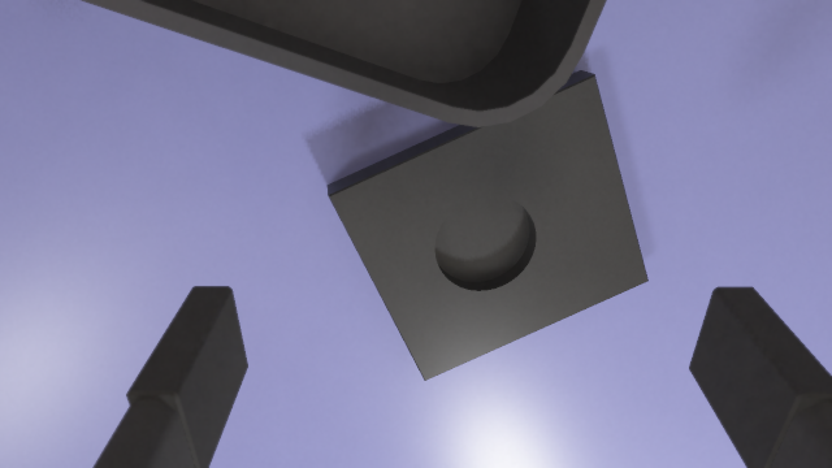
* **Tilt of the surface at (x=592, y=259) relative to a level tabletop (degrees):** 0
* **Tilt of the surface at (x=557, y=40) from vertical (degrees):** 0
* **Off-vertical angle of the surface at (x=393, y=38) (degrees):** 90
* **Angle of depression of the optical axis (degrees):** 65
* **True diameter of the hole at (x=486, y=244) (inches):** 1.3
